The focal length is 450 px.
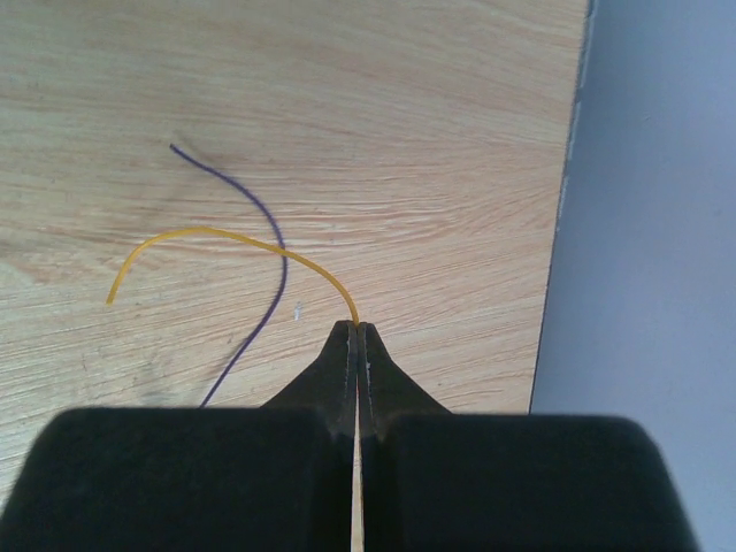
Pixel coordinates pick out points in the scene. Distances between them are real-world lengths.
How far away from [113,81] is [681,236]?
39.2 cm

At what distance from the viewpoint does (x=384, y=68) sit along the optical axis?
0.23 meters

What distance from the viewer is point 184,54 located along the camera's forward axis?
17.0 cm

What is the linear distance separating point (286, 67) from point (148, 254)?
99mm

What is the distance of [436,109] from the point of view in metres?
0.25

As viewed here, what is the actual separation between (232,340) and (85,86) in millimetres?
116

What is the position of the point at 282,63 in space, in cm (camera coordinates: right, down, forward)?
(-3.8, -9.3, 19.4)

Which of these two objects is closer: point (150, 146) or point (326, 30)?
point (150, 146)

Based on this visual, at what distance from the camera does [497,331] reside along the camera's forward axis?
13.53 inches

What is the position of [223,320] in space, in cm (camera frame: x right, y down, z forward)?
(-6.7, 1.9, 20.5)

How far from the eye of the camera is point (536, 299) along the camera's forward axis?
1.206 feet

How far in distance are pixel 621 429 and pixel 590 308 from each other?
434 millimetres

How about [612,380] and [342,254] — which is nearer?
[342,254]

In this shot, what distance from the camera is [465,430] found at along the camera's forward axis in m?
0.03

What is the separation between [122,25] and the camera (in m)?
0.16

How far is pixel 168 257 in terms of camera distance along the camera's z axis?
0.604ft

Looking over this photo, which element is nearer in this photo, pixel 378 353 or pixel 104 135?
pixel 378 353

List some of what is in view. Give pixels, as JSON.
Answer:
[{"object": "yellow-orange wire", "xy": [231, 236]}]
